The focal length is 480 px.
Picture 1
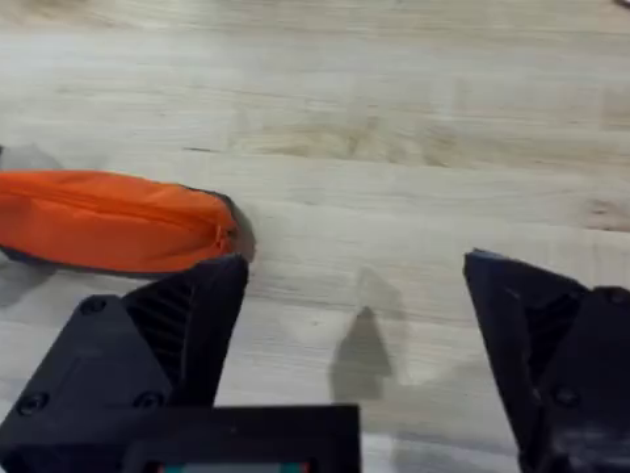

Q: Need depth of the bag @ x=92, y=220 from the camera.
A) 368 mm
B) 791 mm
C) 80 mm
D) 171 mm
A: A) 368 mm
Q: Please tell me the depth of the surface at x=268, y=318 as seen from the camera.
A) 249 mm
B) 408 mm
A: B) 408 mm
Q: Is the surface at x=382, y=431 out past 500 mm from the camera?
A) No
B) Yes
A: A) No
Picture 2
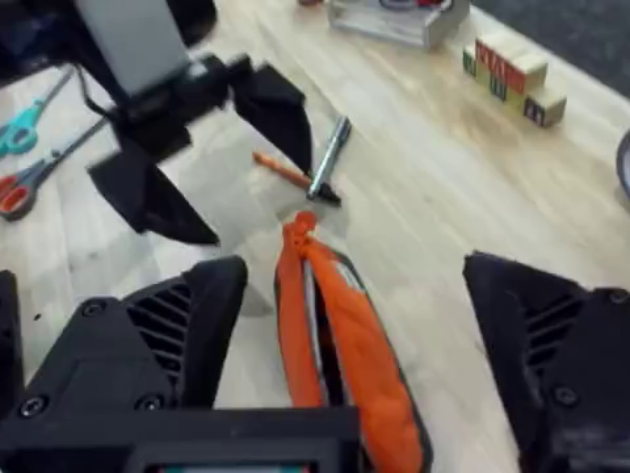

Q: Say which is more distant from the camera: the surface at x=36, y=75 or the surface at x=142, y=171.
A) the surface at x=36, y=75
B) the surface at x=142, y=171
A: A) the surface at x=36, y=75
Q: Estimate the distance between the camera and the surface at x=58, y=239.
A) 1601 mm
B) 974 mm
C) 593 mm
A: C) 593 mm
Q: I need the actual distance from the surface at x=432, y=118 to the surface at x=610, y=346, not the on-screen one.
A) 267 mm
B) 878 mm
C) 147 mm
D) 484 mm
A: D) 484 mm
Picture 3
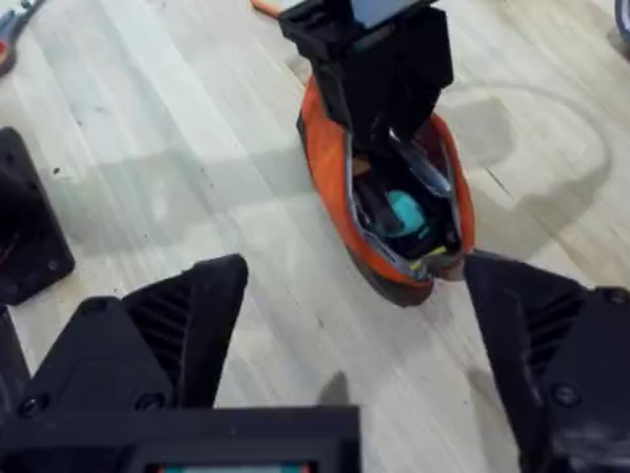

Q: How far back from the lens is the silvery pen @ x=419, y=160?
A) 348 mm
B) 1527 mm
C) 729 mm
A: A) 348 mm
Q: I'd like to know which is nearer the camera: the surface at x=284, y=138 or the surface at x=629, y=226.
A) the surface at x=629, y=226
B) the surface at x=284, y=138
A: A) the surface at x=629, y=226
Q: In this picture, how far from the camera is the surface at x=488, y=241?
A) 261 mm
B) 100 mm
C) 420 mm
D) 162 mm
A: C) 420 mm
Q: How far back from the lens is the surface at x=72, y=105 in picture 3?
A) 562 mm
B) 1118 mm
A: A) 562 mm
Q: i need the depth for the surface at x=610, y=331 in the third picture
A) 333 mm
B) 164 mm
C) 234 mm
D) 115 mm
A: D) 115 mm
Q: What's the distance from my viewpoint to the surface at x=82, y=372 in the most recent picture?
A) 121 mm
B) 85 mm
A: A) 121 mm
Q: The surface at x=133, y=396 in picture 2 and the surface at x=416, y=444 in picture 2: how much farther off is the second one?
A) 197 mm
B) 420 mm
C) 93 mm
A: A) 197 mm
